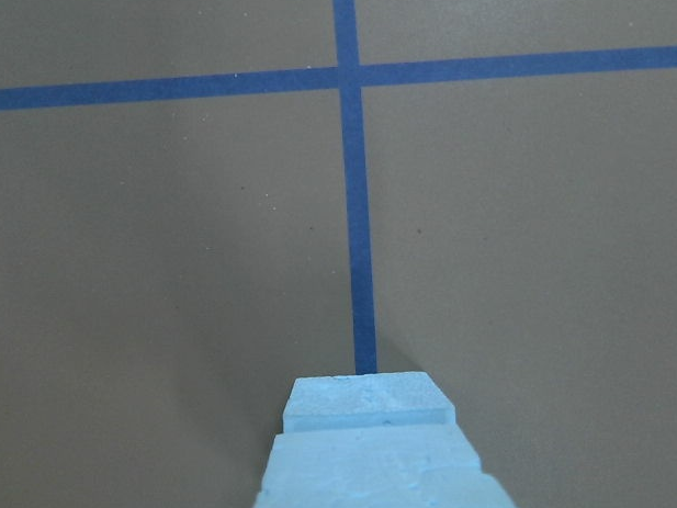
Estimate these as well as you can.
Depth of the surface at <546, 75> from the viewer?
a: 122 millimetres
b: 230 millimetres
c: 35 millimetres
d: 65 millimetres
-> b: 230 millimetres
Depth of the surface at <520, 376> from the viewer?
a: 352 millimetres
b: 229 millimetres
-> b: 229 millimetres
Depth of the surface at <602, 398> from the viewer?
a: 468 millimetres
b: 228 millimetres
c: 959 millimetres
d: 111 millimetres
-> b: 228 millimetres
